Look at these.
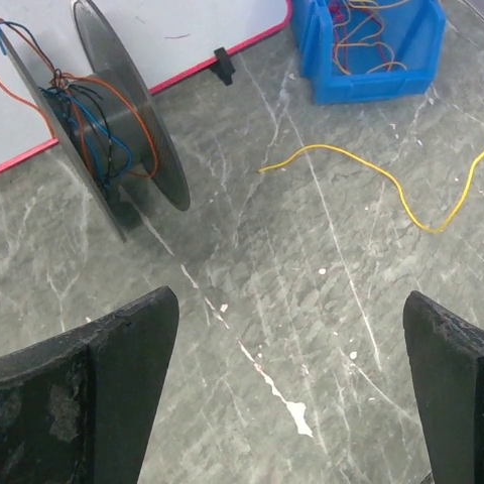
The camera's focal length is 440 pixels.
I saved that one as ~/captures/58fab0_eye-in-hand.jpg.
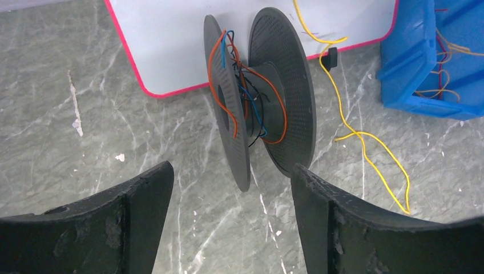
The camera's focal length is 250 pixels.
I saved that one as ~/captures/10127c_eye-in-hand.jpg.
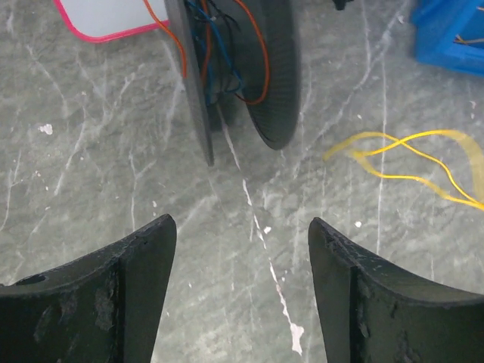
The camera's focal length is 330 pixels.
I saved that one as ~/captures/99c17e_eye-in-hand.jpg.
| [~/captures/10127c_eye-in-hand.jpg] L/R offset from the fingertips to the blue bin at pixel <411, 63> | Right by 25.6 cm |
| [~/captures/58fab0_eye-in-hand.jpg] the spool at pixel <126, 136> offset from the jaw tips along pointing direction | 21.7 cm |
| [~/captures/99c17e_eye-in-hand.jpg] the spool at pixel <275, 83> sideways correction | Right by 2.0 cm |
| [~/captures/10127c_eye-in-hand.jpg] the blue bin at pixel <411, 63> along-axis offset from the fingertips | 23.6 cm |
